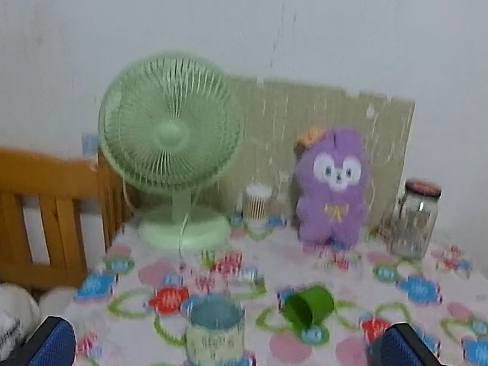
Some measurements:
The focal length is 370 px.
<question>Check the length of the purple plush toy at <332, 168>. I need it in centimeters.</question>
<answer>21.2 cm</answer>
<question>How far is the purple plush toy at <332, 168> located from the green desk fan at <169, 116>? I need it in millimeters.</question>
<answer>317 mm</answer>
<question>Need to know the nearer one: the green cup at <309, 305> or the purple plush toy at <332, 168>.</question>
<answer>The green cup</answer>
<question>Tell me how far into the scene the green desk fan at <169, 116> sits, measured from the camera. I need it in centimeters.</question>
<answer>49.5 cm</answer>
